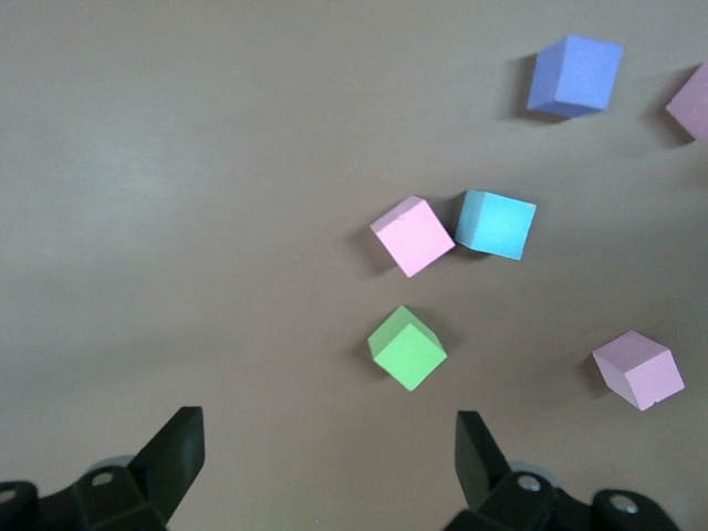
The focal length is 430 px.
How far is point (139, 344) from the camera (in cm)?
51.0
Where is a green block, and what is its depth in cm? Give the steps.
Position in the image: (406, 347)
Endpoints: (381, 324), (429, 373)
Size in the image = sqrt((429 - 381)^2 + (373 - 324)^2) = 69 px
True size: about 8.1 cm
Distance = focal length * true size / size in the image = 430 * 8.1 / 69 = 50.5 cm
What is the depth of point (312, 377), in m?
0.539
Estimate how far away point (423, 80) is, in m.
0.471
